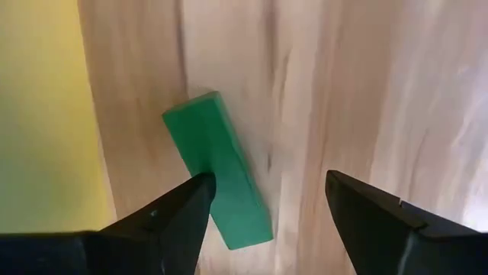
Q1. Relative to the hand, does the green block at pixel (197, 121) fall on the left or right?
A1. left

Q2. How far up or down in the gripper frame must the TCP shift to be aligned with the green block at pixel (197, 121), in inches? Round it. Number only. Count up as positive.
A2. 1

